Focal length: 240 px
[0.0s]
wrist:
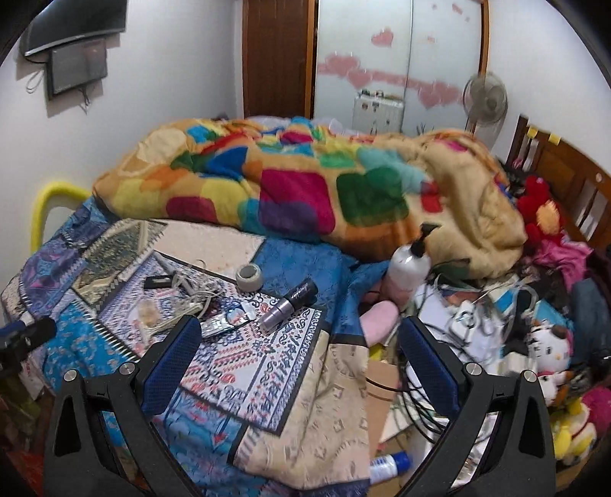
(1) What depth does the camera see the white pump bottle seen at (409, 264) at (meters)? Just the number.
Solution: 0.358
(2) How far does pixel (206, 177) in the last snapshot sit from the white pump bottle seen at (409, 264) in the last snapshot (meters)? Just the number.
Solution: 0.479
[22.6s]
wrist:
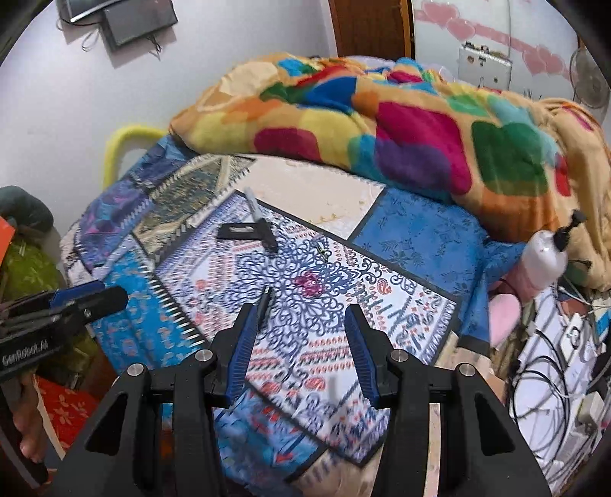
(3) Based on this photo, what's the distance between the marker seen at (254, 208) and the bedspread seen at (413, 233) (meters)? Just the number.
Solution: 0.195
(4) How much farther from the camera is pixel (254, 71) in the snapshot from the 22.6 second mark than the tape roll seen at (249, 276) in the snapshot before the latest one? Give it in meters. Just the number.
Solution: 0.200
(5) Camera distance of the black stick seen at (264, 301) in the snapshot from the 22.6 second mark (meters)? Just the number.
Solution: 0.224
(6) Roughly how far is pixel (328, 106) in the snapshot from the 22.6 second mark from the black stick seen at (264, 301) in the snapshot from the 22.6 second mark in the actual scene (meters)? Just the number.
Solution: 0.385
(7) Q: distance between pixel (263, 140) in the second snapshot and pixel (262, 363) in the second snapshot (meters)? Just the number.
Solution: 0.388
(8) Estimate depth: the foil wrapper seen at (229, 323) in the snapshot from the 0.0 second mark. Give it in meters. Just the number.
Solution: 0.288
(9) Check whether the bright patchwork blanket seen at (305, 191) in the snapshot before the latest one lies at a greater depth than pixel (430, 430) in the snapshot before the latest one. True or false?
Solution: True.
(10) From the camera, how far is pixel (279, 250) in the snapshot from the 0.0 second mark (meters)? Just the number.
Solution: 0.396
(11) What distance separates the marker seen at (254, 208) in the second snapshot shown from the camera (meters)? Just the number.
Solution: 0.295
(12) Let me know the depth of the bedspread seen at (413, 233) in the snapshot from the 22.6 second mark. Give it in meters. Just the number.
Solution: 0.243
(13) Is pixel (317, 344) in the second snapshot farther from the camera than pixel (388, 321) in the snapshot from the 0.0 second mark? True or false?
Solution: False.
